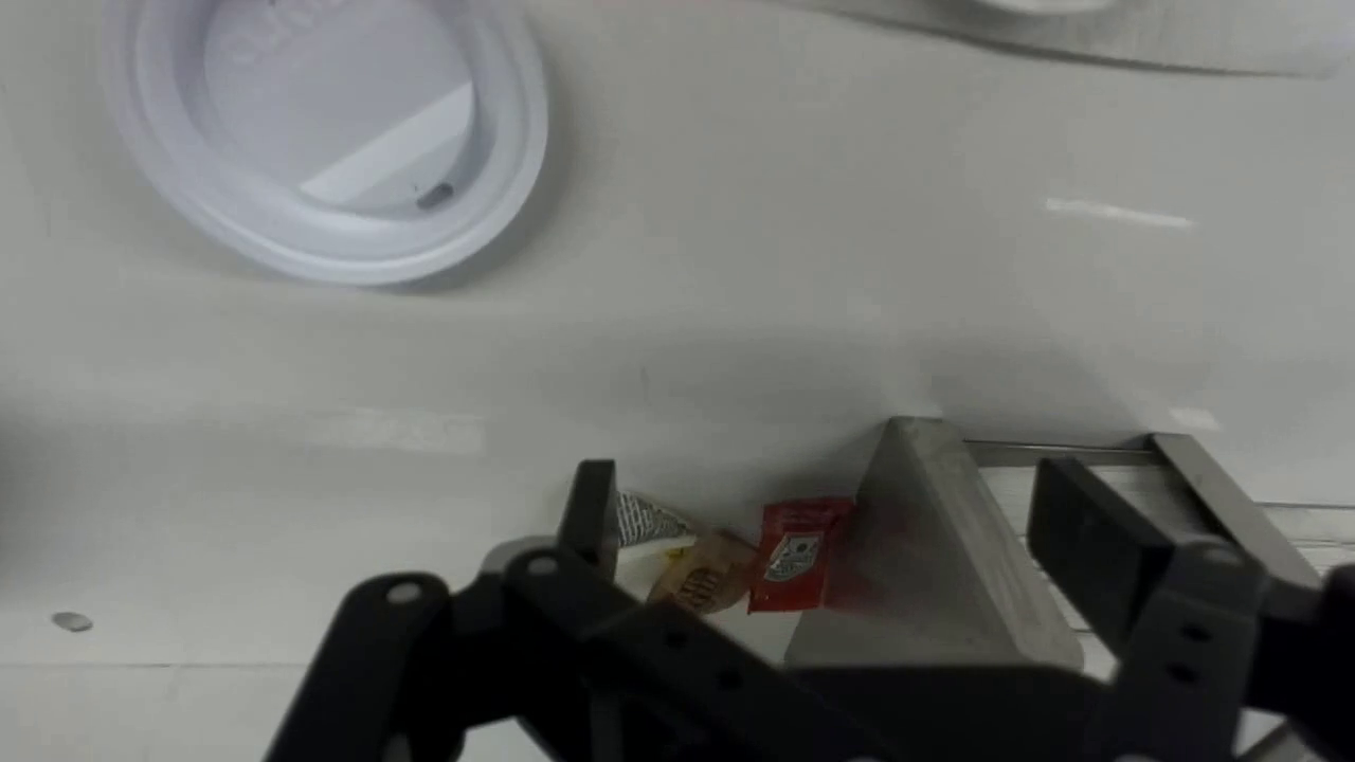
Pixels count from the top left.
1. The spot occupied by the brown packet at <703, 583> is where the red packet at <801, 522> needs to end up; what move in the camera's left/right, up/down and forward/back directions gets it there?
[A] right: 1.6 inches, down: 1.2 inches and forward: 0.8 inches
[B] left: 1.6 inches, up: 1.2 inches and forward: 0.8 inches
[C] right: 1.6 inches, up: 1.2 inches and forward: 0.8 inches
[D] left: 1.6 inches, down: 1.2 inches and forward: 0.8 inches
D
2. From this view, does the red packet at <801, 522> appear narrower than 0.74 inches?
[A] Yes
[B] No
B
